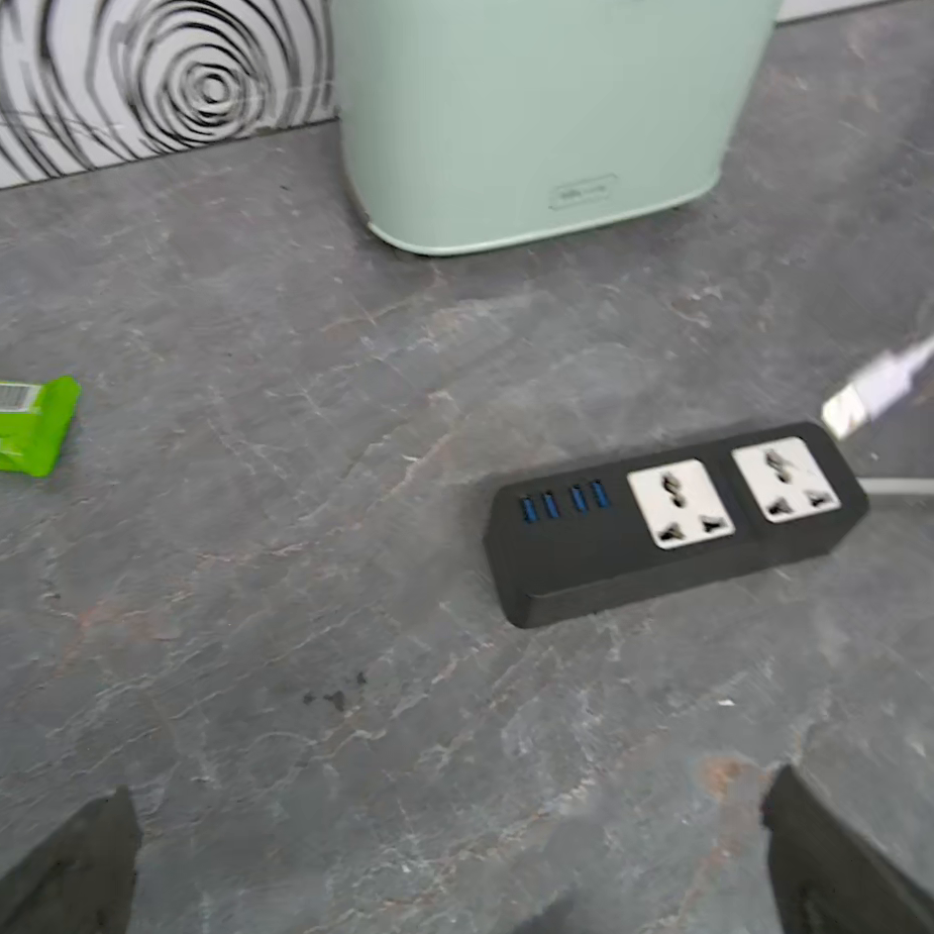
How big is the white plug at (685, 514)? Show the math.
True size ≈ 3.3 cm
Edges: (665, 465), (697, 543)
Size in pixels = sqrt((697 - 665)^2 + (543 - 465)^2) = 84 px
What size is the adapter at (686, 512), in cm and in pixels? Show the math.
True size ≈ 16.3 cm
Edges: (489, 562), (853, 470)
Size in pixels = sqrt((853 - 489)^2 + (562 - 470)^2) = 375 px
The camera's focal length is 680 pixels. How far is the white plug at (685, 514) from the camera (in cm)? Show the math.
Distance from the camera = focal length * true size / size in pixels = 680 * 3.3 / 84 = 26.7 cm
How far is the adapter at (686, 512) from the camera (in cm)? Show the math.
Distance from the camera = focal length * true size / size in pixels = 680 * 16.3 / 375 = 29.6 cm
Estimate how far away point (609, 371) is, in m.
0.36
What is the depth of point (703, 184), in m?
0.41
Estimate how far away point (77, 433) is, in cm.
32.7
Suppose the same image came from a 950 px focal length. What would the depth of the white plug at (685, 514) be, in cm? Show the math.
Distance from the camera = focal length * true size / size in pixels = 950 * 3.3 / 84 = 37.3 cm
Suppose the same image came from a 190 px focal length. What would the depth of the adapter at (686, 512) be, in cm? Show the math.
Distance from the camera = focal length * true size / size in pixels = 190 * 16.3 / 375 = 8.3 cm
